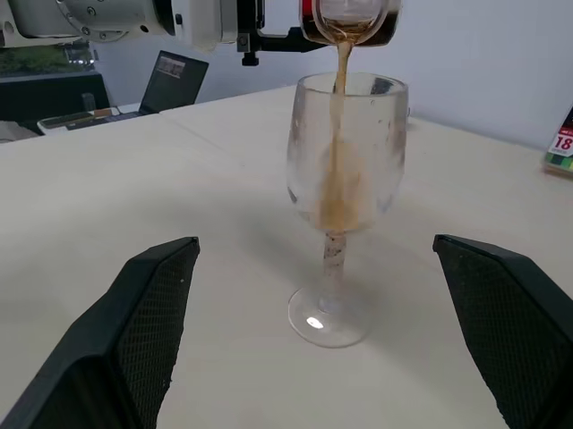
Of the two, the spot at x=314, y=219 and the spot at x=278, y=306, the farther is the spot at x=278, y=306.
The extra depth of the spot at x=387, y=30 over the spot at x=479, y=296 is 12.7 cm.
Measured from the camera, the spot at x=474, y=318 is 8.3 cm away.
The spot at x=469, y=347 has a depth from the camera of 8.4 cm.
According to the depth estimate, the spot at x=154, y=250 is 8.5 cm from the camera.
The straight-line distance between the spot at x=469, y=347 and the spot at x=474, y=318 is 0.8 cm.
